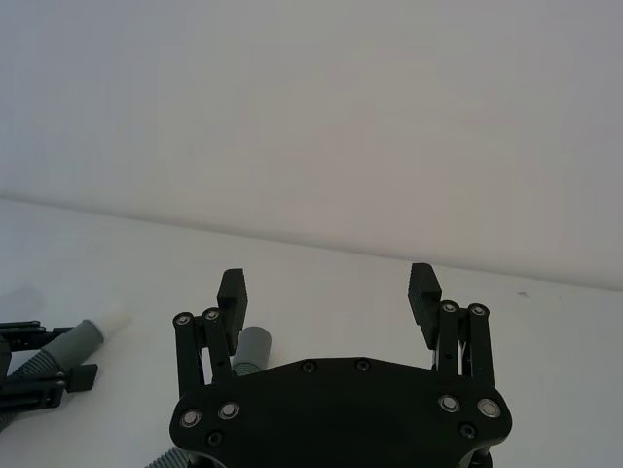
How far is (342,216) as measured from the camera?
0.508 metres

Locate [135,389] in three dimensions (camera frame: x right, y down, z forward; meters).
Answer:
(-0.143, 0.126, 0.306)

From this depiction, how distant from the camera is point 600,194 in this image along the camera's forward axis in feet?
1.394

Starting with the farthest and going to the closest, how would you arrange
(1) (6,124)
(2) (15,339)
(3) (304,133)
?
(1) (6,124)
(3) (304,133)
(2) (15,339)

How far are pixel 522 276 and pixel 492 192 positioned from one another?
127 mm

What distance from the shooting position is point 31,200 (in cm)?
62.2

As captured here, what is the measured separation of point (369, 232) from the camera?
1.680ft

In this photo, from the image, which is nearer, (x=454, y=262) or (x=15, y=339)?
(x=15, y=339)

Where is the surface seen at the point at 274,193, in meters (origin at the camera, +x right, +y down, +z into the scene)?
(-0.053, -0.054, 0.514)

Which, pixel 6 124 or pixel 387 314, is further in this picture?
pixel 6 124

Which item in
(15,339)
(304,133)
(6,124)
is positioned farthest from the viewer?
(6,124)

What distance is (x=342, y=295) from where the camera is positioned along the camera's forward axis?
41.2 cm

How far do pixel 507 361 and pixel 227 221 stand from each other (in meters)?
0.391

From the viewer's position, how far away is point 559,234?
0.457 metres

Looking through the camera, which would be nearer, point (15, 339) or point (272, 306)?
point (15, 339)

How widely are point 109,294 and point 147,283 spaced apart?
4.0 cm

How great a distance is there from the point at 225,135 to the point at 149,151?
123 millimetres

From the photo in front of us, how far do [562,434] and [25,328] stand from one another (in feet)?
1.360

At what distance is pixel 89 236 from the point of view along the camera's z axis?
0.512m

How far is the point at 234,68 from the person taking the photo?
0.442 m

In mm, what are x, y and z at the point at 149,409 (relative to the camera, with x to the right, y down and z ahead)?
(-126, 136, 292)

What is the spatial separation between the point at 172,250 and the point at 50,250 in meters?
0.154

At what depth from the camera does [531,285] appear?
444mm
